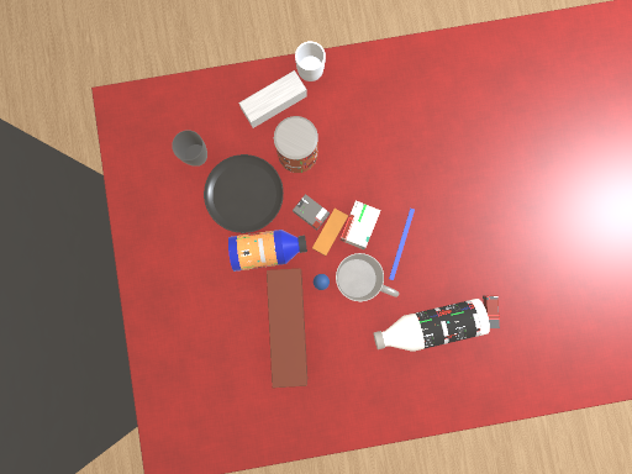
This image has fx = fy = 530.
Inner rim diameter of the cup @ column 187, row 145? about 5.2cm
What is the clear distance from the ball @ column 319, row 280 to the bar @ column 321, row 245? about 3.3cm
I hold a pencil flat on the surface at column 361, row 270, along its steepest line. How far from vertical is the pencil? about 90 degrees
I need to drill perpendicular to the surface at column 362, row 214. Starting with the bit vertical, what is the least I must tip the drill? about 0 degrees
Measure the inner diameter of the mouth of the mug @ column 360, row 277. about 7.9cm
